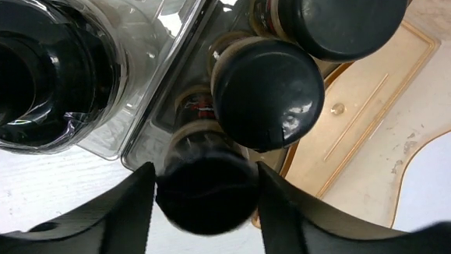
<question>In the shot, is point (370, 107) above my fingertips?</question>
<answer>yes</answer>
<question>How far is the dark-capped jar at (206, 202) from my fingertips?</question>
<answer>3.7 cm</answer>
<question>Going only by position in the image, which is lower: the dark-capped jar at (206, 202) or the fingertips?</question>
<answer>the dark-capped jar at (206, 202)</answer>
